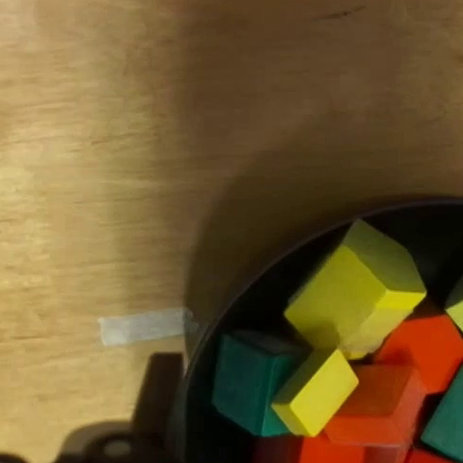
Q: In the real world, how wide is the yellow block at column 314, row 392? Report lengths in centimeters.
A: 2.1
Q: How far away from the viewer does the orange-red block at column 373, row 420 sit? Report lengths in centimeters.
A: 26.3
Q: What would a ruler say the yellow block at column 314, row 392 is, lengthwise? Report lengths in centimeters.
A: 3.3
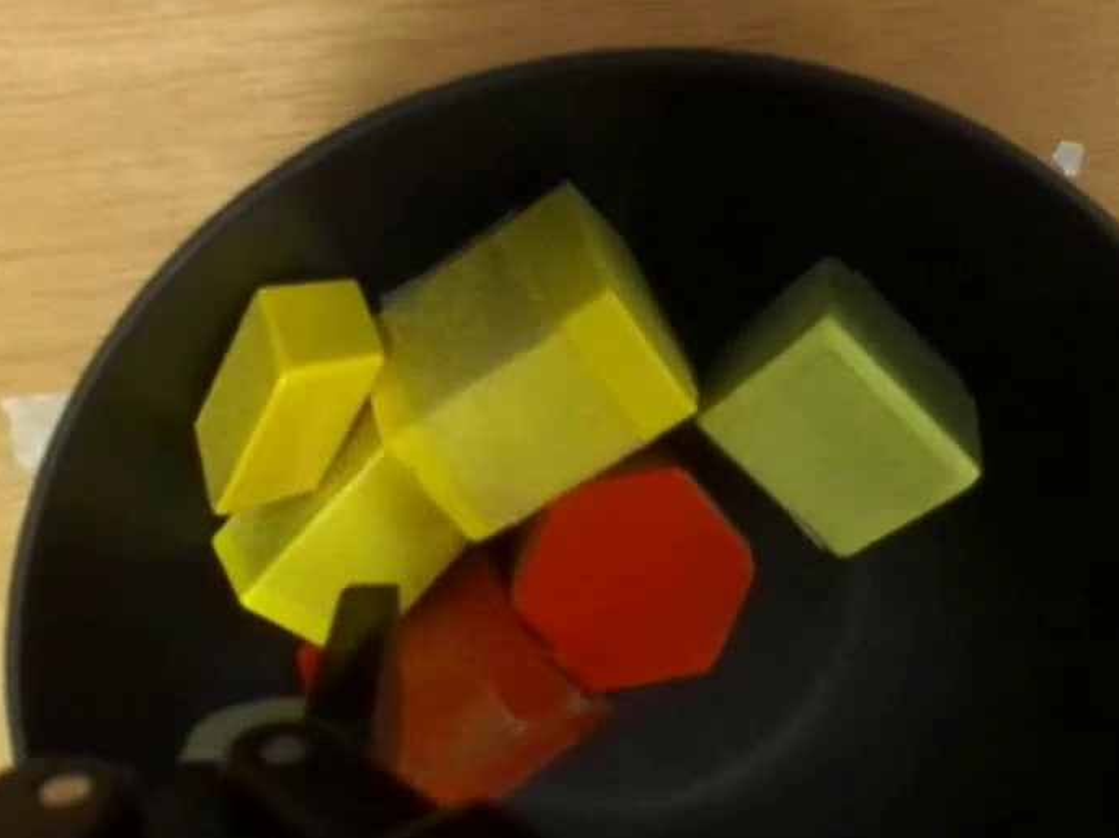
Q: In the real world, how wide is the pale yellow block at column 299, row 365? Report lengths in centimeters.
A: 2.0
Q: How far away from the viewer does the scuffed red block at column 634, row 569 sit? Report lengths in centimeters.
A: 18.1
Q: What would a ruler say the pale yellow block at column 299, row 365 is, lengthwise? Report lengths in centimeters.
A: 3.6
